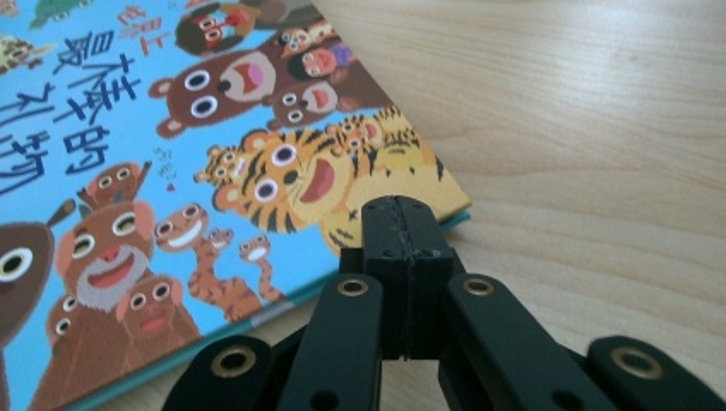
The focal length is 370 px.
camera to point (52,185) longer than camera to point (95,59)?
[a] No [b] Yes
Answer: a
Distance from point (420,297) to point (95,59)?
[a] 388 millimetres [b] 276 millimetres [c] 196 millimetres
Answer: c
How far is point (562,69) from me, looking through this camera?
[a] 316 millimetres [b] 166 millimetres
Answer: b
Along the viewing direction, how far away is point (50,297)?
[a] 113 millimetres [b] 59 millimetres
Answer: a
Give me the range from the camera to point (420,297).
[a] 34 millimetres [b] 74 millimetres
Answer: b
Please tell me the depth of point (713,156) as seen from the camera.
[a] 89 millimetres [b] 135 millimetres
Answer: b
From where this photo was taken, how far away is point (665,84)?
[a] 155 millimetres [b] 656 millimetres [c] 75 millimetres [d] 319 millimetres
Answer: a
